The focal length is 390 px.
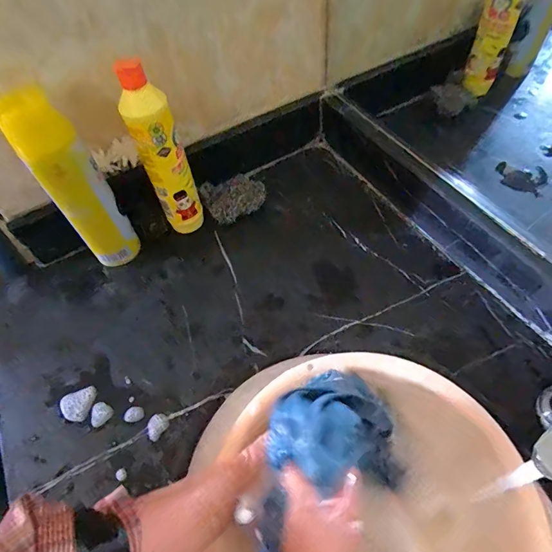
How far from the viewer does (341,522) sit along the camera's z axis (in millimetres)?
305

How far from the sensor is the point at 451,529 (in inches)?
17.09

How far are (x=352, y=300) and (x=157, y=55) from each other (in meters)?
0.365

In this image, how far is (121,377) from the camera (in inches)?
18.39

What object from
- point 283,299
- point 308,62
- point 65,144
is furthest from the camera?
point 308,62

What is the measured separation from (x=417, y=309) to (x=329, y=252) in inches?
5.48

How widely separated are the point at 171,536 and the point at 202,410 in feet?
0.456

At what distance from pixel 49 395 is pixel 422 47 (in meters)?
0.767

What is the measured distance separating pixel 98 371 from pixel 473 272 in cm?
48.6

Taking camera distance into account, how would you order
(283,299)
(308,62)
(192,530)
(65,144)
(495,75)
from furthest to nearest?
(495,75), (308,62), (283,299), (65,144), (192,530)

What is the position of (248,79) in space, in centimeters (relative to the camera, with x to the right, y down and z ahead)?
(-3.9, -27.7, 55.2)

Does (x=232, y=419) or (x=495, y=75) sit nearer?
(x=232, y=419)

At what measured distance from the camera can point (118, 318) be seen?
20.85 inches

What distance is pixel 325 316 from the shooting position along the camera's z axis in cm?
49.0

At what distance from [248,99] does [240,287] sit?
28.0cm

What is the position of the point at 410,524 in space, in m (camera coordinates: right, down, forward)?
(0.152, 0.281, 0.443)

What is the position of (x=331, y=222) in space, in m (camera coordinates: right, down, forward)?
(0.082, -0.078, 0.576)

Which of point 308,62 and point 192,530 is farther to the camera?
point 308,62

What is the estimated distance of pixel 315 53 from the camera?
1.896 feet

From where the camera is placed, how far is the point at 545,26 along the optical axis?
26.72 inches

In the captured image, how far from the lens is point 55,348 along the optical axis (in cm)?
51.5

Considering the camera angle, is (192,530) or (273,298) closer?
(192,530)

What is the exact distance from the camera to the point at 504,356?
0.444 m
